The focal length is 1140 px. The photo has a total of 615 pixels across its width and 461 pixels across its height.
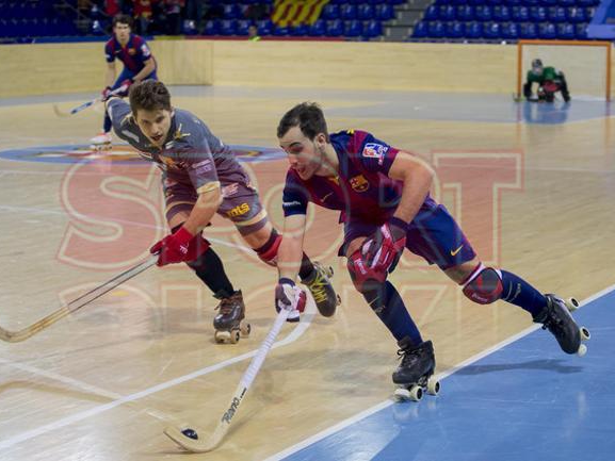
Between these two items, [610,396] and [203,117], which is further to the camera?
[203,117]

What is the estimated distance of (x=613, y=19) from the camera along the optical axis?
2432cm

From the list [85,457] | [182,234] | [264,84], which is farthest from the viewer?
[264,84]

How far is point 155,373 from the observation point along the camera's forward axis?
18.7 feet

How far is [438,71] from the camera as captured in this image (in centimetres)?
2498

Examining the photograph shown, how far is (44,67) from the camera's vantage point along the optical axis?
82.0 feet

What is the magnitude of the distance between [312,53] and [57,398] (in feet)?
71.0

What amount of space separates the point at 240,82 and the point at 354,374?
21852 millimetres

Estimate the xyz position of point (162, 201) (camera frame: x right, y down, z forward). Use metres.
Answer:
(-1.41, -0.28, 11.01)

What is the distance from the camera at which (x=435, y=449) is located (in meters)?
4.60

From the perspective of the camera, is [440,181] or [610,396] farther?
[440,181]

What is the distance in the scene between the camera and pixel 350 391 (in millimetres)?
5401

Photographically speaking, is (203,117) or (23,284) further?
(203,117)

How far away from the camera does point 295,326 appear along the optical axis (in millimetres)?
6656

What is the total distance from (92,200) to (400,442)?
6.99 meters

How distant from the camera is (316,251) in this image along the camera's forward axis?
28.6ft

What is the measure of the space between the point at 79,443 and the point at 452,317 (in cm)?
277

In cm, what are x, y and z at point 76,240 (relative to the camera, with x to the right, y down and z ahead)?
(-186, 8, 914)

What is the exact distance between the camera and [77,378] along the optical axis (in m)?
5.60

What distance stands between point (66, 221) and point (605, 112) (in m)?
12.3

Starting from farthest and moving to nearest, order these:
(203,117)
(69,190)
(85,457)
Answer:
(203,117) → (69,190) → (85,457)

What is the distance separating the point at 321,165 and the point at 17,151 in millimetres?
10558

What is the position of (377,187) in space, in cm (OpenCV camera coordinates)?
(33, -20, 528)
